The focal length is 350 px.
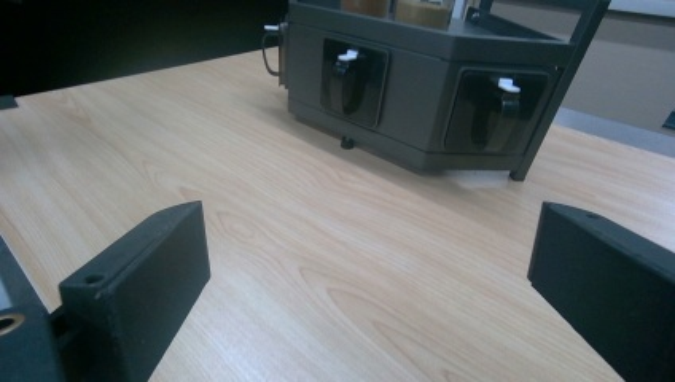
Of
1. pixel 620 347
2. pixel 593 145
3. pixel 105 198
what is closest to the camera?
pixel 620 347

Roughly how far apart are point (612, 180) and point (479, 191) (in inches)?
6.79

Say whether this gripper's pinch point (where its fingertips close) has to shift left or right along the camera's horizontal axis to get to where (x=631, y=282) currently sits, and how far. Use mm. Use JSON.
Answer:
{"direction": "right", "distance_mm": 51}

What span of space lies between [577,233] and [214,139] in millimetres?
379

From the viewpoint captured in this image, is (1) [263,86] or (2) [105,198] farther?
(1) [263,86]

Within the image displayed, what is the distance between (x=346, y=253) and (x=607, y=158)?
38.8 cm

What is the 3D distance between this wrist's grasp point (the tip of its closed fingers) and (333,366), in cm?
12.3

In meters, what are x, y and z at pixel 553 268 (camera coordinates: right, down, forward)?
(0.057, 0.020, 0.090)

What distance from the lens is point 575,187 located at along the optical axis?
0.38 meters

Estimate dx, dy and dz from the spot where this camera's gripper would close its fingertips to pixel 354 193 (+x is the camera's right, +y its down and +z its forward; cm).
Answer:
(0.8, -0.4, 21.8)

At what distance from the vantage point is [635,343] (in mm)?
69

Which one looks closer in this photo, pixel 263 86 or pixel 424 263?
pixel 424 263

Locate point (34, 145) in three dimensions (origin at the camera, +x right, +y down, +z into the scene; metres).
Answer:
(-0.316, -0.047, 0.359)

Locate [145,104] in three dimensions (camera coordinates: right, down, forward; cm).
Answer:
(-25.7, -11.7, 46.3)

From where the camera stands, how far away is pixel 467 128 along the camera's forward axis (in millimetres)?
328

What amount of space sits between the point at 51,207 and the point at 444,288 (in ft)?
1.04

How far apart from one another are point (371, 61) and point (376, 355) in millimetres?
262

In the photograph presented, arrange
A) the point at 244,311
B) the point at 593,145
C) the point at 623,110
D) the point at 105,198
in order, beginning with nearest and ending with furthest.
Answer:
the point at 244,311
the point at 105,198
the point at 593,145
the point at 623,110

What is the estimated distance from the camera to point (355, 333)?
0.21m

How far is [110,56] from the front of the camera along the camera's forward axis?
0.69m

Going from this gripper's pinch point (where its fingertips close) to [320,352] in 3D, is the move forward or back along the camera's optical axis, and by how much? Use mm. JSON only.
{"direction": "forward", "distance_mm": 87}

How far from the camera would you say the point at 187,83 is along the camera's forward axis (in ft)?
1.78

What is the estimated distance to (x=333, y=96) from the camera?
1.202ft

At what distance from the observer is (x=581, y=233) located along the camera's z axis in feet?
0.27

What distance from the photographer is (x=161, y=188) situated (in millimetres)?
315

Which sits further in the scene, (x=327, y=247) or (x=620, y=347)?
(x=327, y=247)

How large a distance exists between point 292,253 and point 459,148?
0.641 feet
